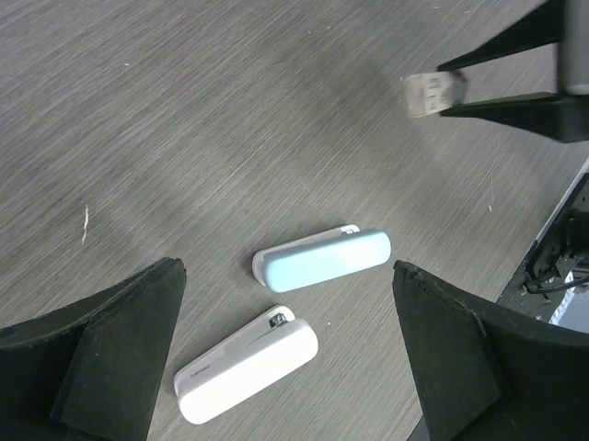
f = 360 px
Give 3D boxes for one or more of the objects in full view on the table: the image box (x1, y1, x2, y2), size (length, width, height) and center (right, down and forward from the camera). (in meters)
- white stapler: [174, 306, 318, 424], [0.103, 0.029, 0.055], [-0.037, 0.103, 0.265] m

